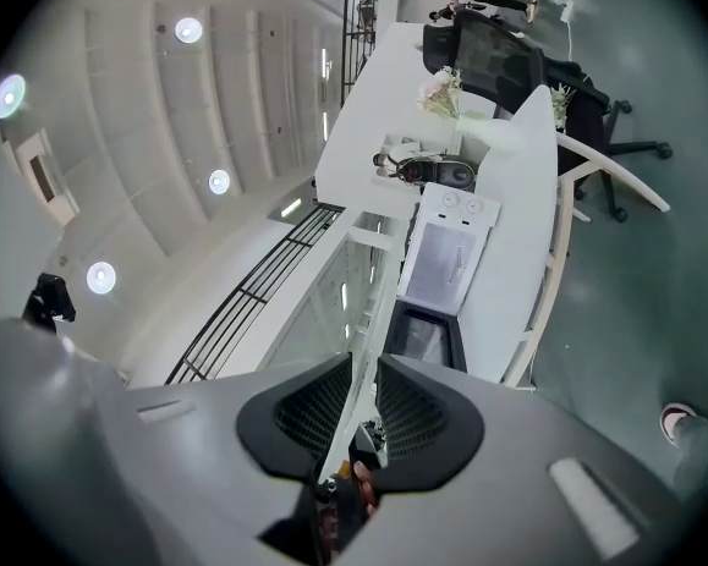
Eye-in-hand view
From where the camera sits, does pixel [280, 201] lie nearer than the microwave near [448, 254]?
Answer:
No
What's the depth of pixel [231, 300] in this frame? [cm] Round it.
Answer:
315 cm
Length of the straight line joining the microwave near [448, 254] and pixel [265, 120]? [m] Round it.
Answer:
6.27 m
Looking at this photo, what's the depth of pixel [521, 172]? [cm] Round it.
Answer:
36 cm
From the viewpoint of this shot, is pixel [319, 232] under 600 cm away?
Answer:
Yes
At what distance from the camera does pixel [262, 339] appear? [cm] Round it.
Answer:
266 cm
